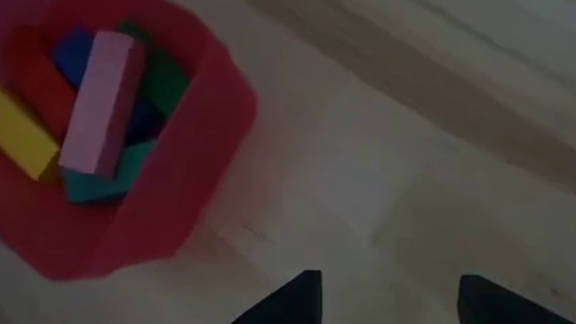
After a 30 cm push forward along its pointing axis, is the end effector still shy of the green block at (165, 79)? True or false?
False.
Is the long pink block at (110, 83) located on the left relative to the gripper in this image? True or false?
True.
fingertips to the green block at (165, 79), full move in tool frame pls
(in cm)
Go 11.2 cm left, 3.8 cm up and 15.5 cm forward.
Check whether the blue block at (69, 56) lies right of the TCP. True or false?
False.
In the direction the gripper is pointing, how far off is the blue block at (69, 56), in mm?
175 mm along the approach axis.
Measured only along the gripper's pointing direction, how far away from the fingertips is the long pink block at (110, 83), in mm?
About 143 mm.
